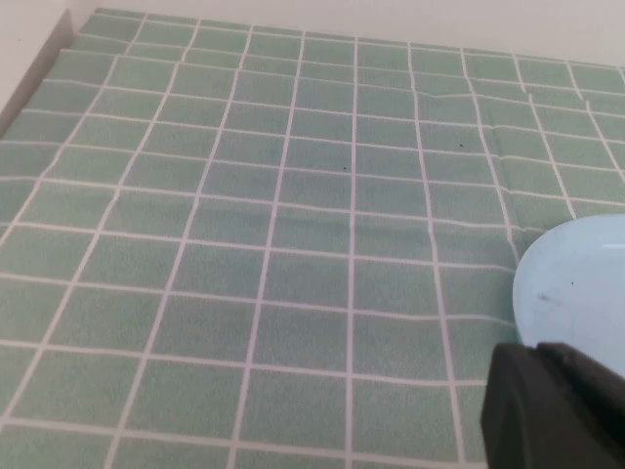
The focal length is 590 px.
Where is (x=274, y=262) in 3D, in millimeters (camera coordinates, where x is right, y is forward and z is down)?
(-17, 315, 11)

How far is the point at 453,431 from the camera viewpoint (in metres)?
0.245

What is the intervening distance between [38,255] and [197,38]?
0.258 metres

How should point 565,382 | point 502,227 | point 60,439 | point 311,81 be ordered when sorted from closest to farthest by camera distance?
point 565,382 < point 60,439 < point 502,227 < point 311,81

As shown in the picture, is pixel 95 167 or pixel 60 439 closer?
pixel 60 439

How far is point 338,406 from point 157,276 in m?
0.118

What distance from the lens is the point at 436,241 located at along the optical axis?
1.076 feet

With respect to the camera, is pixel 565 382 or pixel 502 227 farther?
pixel 502 227

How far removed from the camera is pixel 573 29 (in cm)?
49.0

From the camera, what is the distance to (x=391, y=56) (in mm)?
501

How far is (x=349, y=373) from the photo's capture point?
0.871 feet

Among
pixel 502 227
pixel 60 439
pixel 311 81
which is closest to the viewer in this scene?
pixel 60 439

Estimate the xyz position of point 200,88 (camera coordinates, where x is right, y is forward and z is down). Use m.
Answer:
(-0.078, 0.439, -0.114)

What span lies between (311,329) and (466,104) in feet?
0.793

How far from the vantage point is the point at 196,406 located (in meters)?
0.252

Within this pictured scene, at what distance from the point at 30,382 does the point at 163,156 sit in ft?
0.582

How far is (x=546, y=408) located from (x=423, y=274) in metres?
0.226

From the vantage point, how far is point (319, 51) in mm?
506

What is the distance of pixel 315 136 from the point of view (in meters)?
0.410

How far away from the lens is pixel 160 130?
41.3 cm

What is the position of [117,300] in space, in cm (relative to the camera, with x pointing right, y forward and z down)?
(-9.4, 29.7, 2.9)

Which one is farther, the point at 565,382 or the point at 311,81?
the point at 311,81
